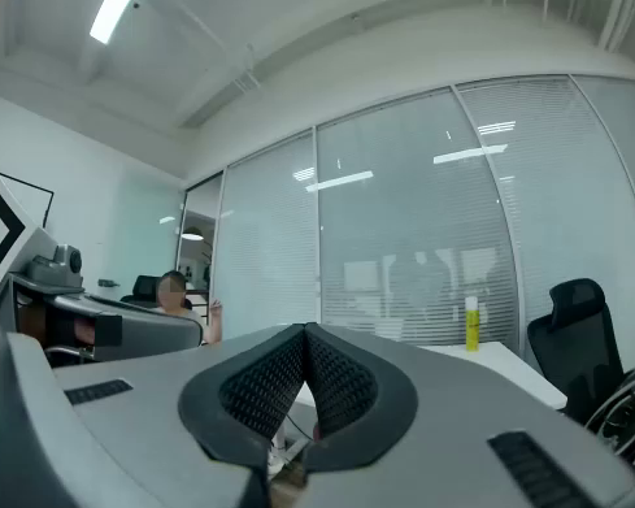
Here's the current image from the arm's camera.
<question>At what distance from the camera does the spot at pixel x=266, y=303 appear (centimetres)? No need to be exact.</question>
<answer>137</answer>
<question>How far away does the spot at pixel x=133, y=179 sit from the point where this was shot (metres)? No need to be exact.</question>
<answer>1.70</answer>
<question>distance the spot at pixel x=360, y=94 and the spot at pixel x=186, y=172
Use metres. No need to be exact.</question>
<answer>2.43</answer>
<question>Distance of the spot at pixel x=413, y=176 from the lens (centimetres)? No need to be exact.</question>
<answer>102</answer>
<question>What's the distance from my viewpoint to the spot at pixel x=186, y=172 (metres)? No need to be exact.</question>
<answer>2.27</answer>
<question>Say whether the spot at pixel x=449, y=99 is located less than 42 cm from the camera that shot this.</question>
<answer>No.</answer>
